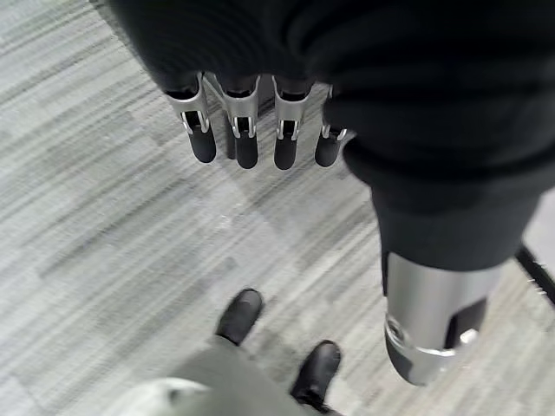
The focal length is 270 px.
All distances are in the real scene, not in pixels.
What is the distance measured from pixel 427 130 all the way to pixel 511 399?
91.2cm

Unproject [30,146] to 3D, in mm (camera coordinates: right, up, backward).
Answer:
(-533, 165, -569)

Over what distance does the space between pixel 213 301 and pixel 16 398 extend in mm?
392

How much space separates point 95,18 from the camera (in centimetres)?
63.8

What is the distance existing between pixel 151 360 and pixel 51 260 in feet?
0.926

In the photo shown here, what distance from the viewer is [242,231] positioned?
0.614 metres

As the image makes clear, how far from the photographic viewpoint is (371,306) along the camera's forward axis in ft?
2.066

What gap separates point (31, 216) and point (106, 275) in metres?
0.192

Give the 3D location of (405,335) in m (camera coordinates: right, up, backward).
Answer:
(0.031, -0.029, -0.070)

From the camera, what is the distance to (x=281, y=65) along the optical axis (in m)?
0.065

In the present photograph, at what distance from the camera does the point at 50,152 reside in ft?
1.883

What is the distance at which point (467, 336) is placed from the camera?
0.065 metres

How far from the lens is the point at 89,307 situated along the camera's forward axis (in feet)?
1.771

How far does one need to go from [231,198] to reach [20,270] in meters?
0.434

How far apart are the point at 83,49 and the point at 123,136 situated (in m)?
0.232

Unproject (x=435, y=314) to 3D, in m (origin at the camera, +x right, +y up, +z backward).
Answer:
(0.035, -0.021, -0.062)

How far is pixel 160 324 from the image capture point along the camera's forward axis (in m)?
0.556

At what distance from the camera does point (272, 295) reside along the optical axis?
0.599 meters
